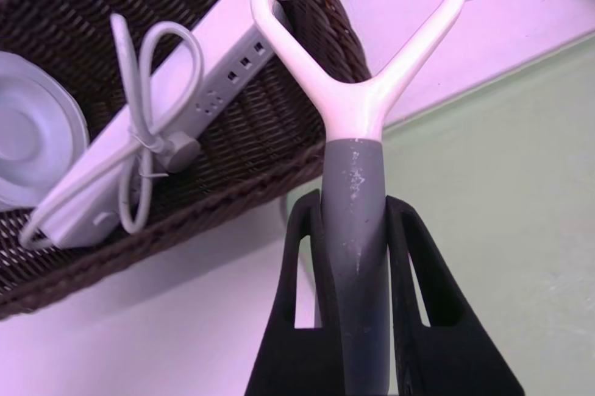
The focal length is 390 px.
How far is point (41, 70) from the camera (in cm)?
28.0
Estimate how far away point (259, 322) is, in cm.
31.8
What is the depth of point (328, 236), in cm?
12.0
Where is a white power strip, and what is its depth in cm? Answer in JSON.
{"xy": [179, 115], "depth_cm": 25.8}
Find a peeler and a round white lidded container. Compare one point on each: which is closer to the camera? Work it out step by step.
Peeler: pixel (355, 183), depth ≈ 11.8 cm
Round white lidded container: pixel (3, 131), depth ≈ 25.5 cm
Depths: 11.8 < 25.5
Answer: peeler
